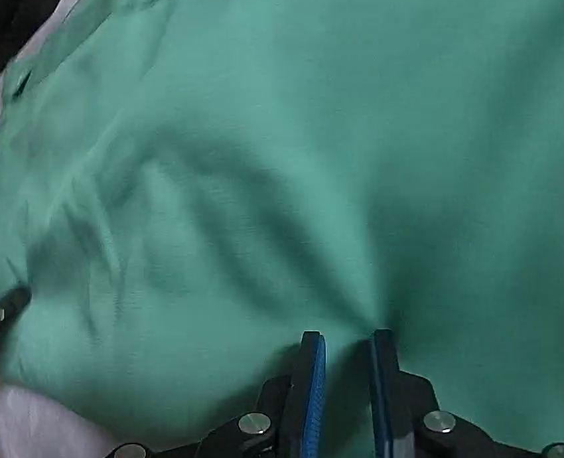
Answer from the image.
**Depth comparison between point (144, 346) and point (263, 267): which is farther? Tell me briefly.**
Of the two, point (144, 346) and point (263, 267), the farther is point (144, 346).

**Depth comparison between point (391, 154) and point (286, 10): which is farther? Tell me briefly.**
Of the two, point (391, 154) and point (286, 10), the farther is point (286, 10).

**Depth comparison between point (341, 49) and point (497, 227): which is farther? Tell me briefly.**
Of the two, point (341, 49) and point (497, 227), the farther is point (341, 49).

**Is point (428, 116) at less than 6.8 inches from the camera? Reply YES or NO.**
YES

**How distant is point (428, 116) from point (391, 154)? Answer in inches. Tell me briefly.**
Straight-line distance, point (391, 154) to point (428, 116): 0.7 inches.

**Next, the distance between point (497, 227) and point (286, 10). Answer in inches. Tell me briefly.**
The estimated distance from point (286, 10) to point (497, 227) is 4.5 inches.

